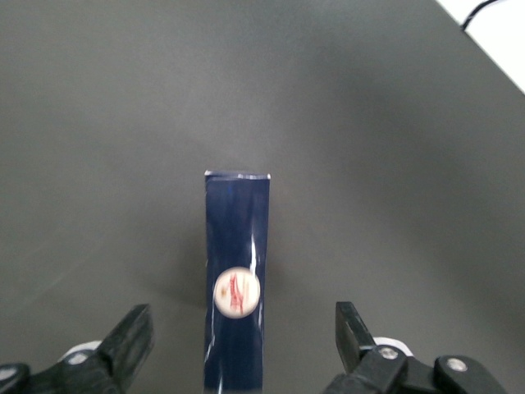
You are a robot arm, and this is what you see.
At what distance from the camera does the narrow blue box at (237, 246) appear? 212 mm
Can you confirm the jaws are lined up with the narrow blue box at (237, 246) to within 30 mm? yes
